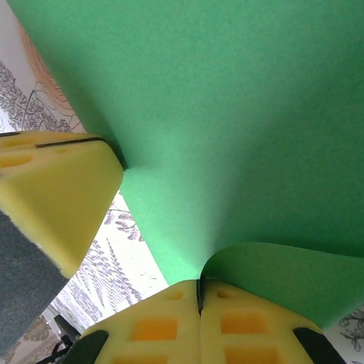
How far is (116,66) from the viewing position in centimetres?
8.2

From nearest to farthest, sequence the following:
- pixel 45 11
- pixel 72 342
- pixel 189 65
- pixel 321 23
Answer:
pixel 321 23 → pixel 189 65 → pixel 45 11 → pixel 72 342

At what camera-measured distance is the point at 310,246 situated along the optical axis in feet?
0.21

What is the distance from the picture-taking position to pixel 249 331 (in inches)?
2.83

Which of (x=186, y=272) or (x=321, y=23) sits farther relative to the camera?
(x=186, y=272)

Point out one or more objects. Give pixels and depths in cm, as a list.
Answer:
- paper [254,113]: 5.8 cm

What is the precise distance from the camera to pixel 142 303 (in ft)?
0.24

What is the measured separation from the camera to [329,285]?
60 millimetres

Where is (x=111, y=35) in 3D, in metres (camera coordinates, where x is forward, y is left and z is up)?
(0.077, 0.018, 0.038)

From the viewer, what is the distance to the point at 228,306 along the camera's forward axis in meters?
0.07

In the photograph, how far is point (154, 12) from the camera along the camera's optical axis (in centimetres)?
6.4

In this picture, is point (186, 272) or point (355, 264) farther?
point (186, 272)

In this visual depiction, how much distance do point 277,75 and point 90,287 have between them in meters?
0.23

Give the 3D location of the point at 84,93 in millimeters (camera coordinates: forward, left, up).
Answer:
(100, 32, 30)

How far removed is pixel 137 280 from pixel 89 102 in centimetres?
9.4

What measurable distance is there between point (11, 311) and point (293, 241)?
7.8cm

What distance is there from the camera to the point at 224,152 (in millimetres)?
68

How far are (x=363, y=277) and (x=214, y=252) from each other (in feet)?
0.14
